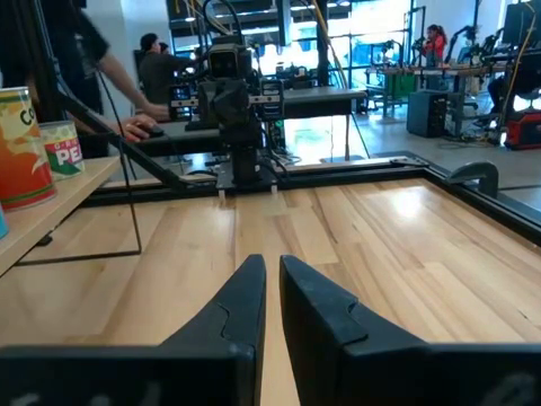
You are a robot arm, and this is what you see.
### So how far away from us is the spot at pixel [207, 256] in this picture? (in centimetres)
51.6 cm

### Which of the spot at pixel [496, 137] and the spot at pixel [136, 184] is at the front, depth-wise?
The spot at pixel [136, 184]

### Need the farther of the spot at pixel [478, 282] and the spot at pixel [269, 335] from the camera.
The spot at pixel [478, 282]

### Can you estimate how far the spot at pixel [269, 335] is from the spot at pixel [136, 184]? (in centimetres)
56.9 cm

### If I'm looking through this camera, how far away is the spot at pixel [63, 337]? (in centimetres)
36.1 cm

